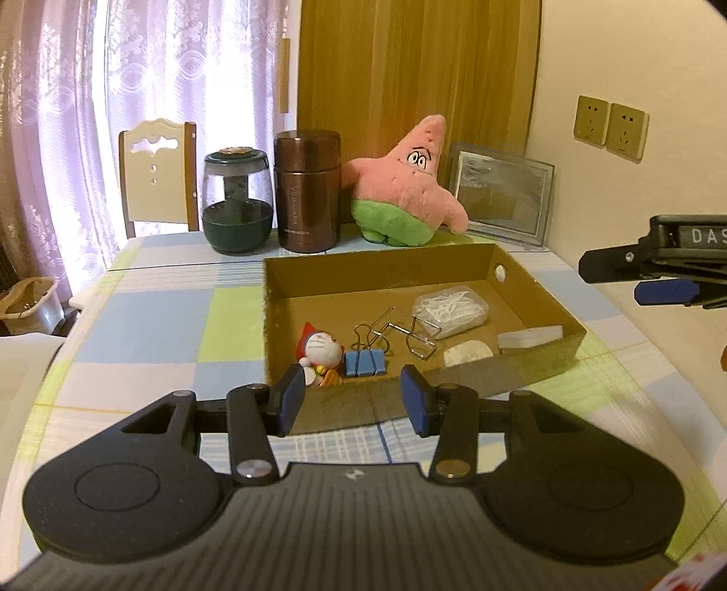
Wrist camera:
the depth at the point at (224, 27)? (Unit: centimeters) 98.0
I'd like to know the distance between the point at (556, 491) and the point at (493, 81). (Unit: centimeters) 72.5
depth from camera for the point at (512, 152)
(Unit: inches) 25.6
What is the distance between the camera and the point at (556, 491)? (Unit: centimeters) 4.7
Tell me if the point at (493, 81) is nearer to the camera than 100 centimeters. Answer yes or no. Yes
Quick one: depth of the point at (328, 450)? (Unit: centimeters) 26.9
